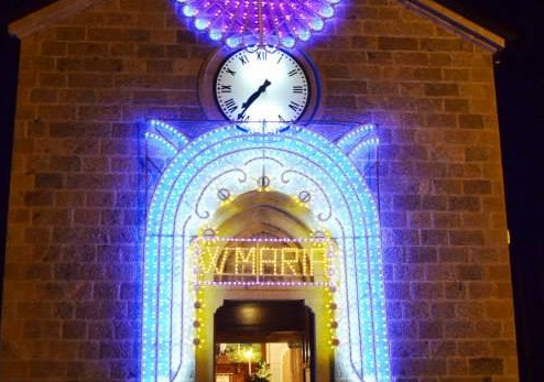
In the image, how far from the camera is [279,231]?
38.1 feet

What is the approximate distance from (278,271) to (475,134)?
11.2 ft

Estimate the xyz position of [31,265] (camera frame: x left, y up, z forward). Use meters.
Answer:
(3.10, -0.96, 10.59)

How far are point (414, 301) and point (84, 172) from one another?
4.75 metres

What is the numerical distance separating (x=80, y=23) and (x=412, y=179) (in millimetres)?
5164

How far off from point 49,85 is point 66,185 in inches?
57.4

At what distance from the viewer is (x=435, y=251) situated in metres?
11.1

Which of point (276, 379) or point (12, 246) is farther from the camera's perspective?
point (276, 379)

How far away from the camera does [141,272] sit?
10633 mm

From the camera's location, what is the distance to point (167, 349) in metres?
10.3

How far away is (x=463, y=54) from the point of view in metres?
11.9

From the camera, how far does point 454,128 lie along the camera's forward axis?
38.1 feet

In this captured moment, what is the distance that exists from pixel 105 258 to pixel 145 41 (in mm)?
3119

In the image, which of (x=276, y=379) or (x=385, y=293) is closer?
(x=385, y=293)

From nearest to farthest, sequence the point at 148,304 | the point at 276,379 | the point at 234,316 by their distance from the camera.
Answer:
the point at 148,304
the point at 234,316
the point at 276,379

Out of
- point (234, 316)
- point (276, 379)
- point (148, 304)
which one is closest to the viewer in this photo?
point (148, 304)

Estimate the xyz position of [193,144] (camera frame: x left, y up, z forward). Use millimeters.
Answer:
(1042, 613, 10801)

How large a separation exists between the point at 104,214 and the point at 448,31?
5655 millimetres

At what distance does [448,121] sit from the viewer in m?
11.6

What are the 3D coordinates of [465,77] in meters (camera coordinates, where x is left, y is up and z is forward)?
(-2.83, 1.66, 11.84)

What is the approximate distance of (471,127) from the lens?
11.6 metres

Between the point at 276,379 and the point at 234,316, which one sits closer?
the point at 234,316

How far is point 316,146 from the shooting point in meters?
10.8
